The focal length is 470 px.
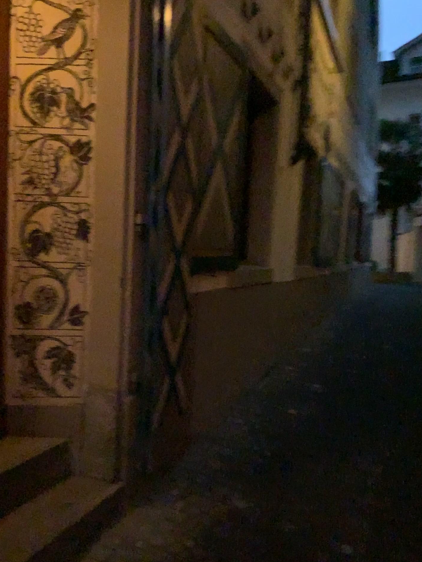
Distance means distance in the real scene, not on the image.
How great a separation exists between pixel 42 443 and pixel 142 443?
0.46 m

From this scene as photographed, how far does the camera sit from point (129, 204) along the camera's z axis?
7.12 ft

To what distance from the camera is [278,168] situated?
444 cm

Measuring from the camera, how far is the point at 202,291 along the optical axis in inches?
116

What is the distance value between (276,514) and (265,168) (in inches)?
119

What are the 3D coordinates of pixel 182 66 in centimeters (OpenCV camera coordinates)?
(-13, -102, 224)

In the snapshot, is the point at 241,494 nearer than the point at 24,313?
No

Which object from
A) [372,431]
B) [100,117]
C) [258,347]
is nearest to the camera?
[100,117]

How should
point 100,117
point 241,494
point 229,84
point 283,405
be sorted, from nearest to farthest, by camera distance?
point 100,117
point 241,494
point 229,84
point 283,405

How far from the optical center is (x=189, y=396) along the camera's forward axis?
2.77 m

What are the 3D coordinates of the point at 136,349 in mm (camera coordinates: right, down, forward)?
(-359, 328, 2269)

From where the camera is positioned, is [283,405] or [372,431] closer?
[372,431]

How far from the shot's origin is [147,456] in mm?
2320

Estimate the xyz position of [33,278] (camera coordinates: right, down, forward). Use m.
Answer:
(-0.84, -0.01, 2.23)

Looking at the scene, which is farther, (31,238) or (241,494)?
(241,494)

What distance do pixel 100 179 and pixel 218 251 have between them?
1175 mm

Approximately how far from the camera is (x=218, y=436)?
10.2 ft

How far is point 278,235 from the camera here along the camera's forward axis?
462cm

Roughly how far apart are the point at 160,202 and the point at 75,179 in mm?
405

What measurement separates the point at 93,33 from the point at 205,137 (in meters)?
0.81

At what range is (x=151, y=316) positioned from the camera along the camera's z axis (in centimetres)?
227

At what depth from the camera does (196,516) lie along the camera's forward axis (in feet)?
7.37

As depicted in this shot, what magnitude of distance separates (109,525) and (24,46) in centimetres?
220
